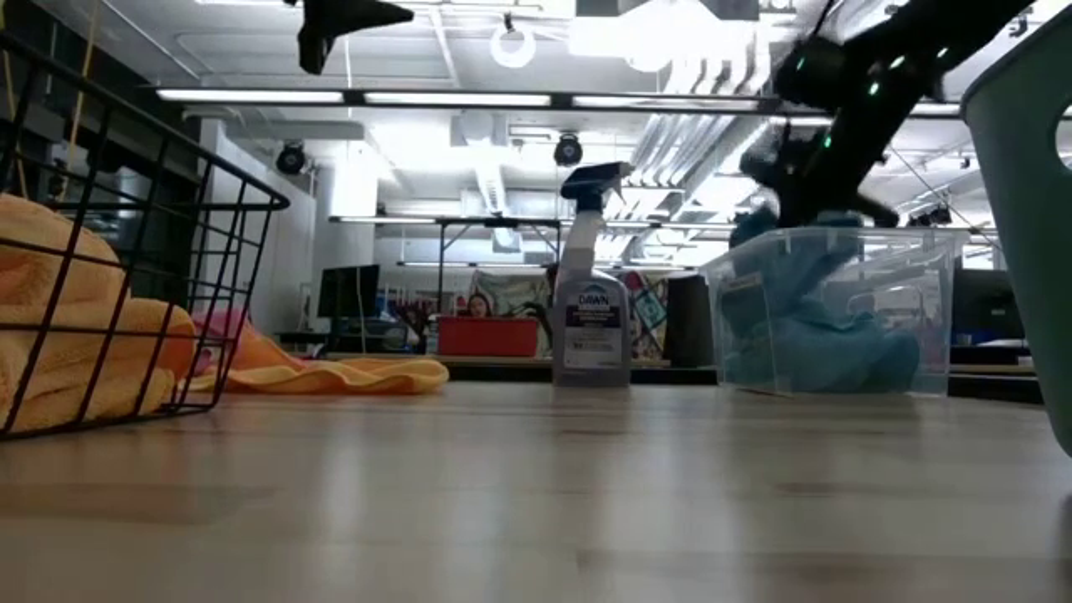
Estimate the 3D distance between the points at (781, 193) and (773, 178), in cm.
2.1
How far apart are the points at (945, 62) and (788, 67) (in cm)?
13.5
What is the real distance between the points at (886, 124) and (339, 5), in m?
0.515
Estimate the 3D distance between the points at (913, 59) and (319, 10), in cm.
54.3
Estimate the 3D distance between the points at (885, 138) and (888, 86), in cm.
4.8
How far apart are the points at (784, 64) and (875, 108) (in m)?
0.109
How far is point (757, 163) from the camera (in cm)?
53.9
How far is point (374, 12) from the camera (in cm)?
48.6
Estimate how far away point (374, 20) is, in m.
0.490
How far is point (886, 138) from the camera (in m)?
0.524
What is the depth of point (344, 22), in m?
0.482
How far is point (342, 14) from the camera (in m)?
0.478
